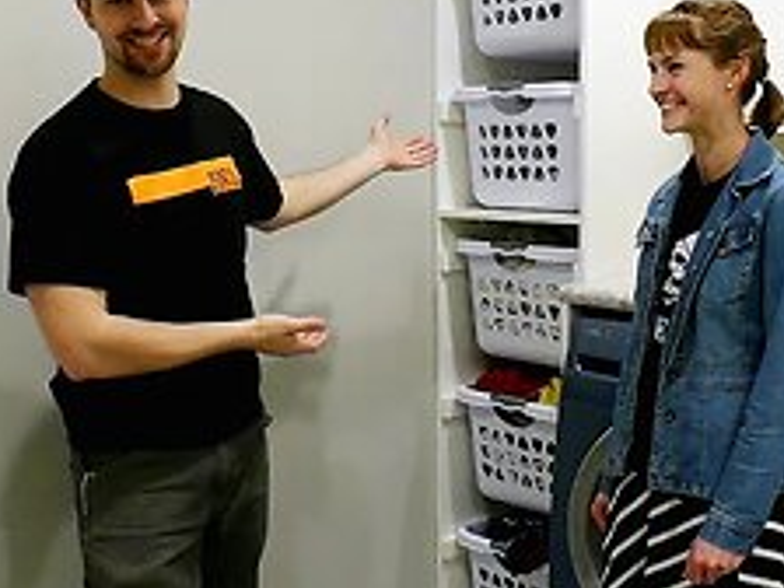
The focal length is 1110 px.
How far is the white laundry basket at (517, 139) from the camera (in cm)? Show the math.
Edges: (519, 84), (519, 210)
Real size ≈ 29.0 cm
Size in the image = 210 - 84 = 126 px
Depth = focal length * real size / size in the image = 1110 * 29.0 / 126 = 255.5 cm
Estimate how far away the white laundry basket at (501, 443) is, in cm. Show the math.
Edges: (459, 390), (548, 513)
Real size ≈ 36.2 cm
Size in the image = sqrt((548 - 459)^2 + (513 - 390)^2) = 152 px
Depth = focal length * real size / size in the image = 1110 * 36.2 / 152 = 264.4 cm
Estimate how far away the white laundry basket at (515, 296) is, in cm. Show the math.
Edges: (524, 244), (523, 363)
Real size ≈ 27.9 cm
Size in the image = sqrt((524 - 523)^2 + (363 - 244)^2) = 119 px
Depth = focal length * real size / size in the image = 1110 * 27.9 / 119 = 260.2 cm
